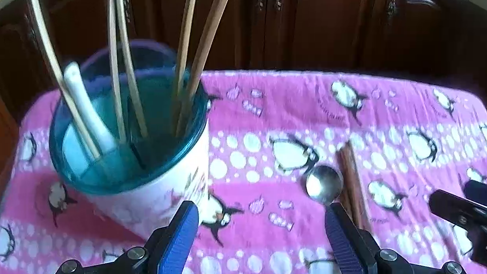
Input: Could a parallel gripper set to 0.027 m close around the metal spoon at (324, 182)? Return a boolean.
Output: False
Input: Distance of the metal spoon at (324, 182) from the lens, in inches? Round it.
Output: ~10 in.
